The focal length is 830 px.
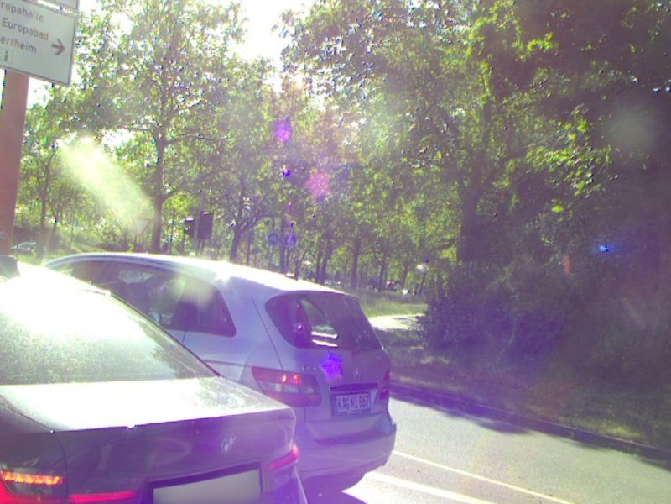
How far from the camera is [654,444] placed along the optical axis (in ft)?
35.5

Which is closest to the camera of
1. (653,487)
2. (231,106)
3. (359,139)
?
(653,487)

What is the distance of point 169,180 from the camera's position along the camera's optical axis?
33.7 m

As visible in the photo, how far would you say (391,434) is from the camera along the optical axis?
590 cm

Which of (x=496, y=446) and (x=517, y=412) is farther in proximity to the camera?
(x=517, y=412)

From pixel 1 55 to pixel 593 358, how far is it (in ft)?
36.1

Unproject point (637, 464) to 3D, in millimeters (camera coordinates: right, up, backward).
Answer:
(3629, -2467, -10112)

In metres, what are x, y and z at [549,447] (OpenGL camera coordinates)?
(2.67, -2.35, -10.42)

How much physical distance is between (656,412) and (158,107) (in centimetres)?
2956

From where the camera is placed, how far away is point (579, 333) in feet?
52.5

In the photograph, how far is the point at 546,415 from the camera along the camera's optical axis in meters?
12.0

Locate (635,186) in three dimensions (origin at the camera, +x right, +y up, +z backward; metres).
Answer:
(4.60, 0.95, -13.07)

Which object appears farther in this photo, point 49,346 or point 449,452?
point 449,452

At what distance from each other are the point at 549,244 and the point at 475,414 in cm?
867

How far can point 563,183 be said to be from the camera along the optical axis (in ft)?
51.3

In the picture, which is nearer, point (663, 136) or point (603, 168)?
point (663, 136)

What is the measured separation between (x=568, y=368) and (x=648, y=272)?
3.22 metres

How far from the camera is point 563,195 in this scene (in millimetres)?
16300

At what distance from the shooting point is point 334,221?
31.2m

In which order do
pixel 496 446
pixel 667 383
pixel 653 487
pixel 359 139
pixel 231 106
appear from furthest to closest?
1. pixel 231 106
2. pixel 359 139
3. pixel 667 383
4. pixel 496 446
5. pixel 653 487

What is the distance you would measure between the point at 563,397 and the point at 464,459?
5579 millimetres

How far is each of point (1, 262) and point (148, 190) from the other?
1295 inches

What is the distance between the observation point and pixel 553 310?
15.5 metres
